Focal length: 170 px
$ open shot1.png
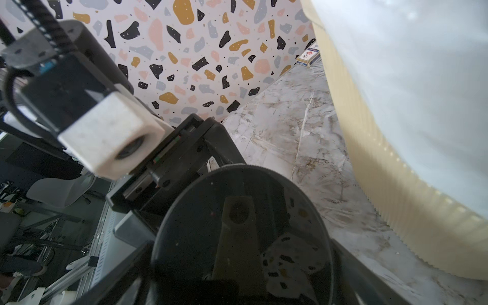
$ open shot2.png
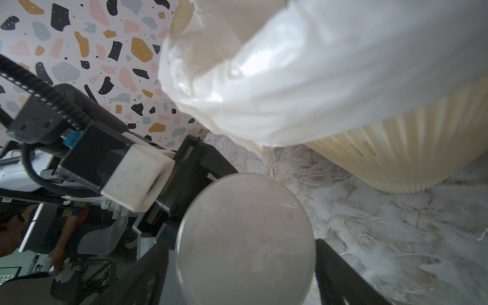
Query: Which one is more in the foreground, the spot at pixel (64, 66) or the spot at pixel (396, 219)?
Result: The spot at pixel (396, 219).
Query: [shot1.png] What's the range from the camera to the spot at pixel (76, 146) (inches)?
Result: About 2.7 inches.
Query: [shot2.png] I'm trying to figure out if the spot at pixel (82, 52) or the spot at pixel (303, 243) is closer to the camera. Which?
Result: The spot at pixel (303, 243).
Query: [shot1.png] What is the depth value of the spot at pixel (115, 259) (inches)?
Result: About 21.3 inches.
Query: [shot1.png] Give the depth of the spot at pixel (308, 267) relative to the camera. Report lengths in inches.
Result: About 3.2 inches.
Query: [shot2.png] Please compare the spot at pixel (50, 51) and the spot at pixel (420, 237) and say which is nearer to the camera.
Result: The spot at pixel (420, 237).
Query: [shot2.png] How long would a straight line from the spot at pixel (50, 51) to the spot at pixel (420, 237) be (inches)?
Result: About 33.9 inches.
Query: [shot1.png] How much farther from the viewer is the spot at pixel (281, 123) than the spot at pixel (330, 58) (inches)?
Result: About 13.4 inches.
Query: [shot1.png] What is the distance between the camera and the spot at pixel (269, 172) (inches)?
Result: About 3.7 inches.
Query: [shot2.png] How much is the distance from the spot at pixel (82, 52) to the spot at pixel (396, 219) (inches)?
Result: About 31.4 inches.
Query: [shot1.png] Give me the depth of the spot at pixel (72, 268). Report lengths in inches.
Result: About 23.7 inches.
